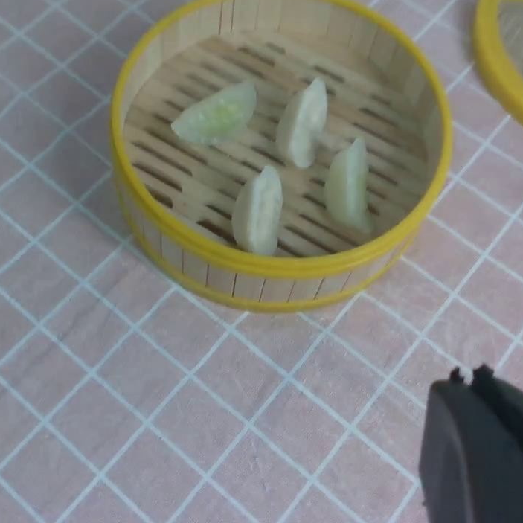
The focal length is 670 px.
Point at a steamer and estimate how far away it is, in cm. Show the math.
Pixel: (277, 274)
Endpoints: (112, 149), (451, 149)
Span in pixels = 451 - 112 = 339 px
True span ~ 21.3 cm
Depth = focal length * true span / span in pixels = 670 * 21.3 / 339 = 42.1 cm
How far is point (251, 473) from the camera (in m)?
0.405
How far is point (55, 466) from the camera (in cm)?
40.5
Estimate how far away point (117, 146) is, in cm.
41.8
